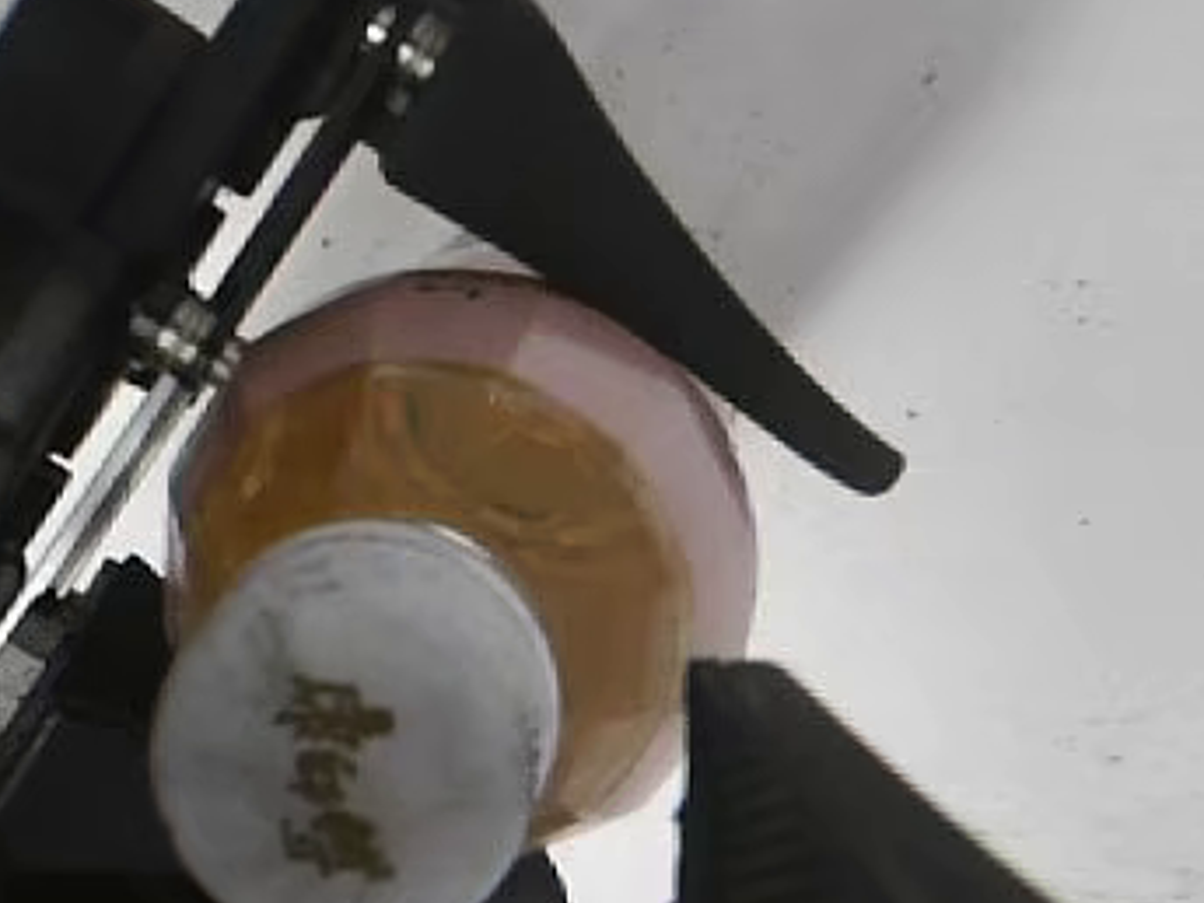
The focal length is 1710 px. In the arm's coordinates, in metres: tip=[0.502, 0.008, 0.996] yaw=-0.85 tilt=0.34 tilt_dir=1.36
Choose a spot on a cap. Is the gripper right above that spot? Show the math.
Cap: pixel (351, 740)
Where the gripper would land: (362, 759)
Error right in the image ≈ -0.001 m
Error up in the image ≈ 0.001 m
Image right, in the arm's axes = (cos(yaw), sin(yaw)) = (cos(-0.85), sin(-0.85)) = (0.660, -0.751)
Image up, in the arm's axes = (-sin(yaw), cos(yaw)) = (0.751, 0.660)
Move = error right · image right + error up · image up = -0.001 · (0.660, -0.751) + 0.001 · (0.751, 0.660) = (0.000, 0.001) m
Goal = tip + move = (0.502, 0.008) + (0.000, 0.001) = (0.502, 0.009) m
Length of the move = √(0.000² + 0.001²) = 0.001 m
Lined up (within 0.02 m)? 0.001 < 0.02, so yes
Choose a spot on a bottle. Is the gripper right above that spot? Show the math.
Bottle: pixel (491, 488)
Where the gripper would land: (362, 759)
Error right in the image ≈ 0.005 m
Error up in the image ≈ 0.014 m
Image right, in the arm's axes = (cos(yaw), sin(yaw)) = (cos(-0.85), sin(-0.85)) = (0.660, -0.751)
Image up, in the arm's axes = (-sin(yaw), cos(yaw)) = (0.751, 0.660)
Move = error right · image right + error up · image up = 0.005 · (0.660, -0.751) + 0.014 · (0.751, 0.660) = (0.014, 0.005) m
Goal = tip + move = (0.502, 0.008) + (0.014, 0.005) = (0.516, 0.013) m
Length of the move = √(0.014² + 0.005²) = 0.015 m
Lined up (within 0.02 m)? 0.015 < 0.02, so yes
